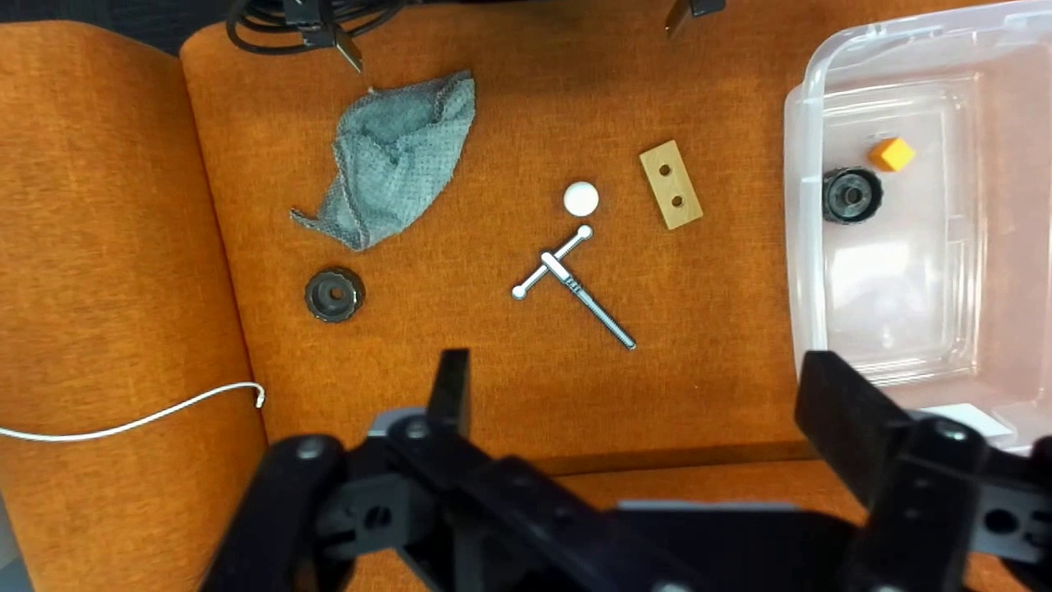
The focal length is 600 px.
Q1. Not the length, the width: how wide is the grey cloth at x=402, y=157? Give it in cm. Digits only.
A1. 12.6

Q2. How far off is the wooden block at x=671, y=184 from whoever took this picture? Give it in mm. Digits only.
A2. 653

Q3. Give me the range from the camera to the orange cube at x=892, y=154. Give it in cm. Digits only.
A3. 61.9

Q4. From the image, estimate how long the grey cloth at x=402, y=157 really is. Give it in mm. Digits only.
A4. 201

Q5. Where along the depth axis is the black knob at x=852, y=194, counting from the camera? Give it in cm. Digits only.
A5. 63.2

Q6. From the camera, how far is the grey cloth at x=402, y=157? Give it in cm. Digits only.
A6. 63.2

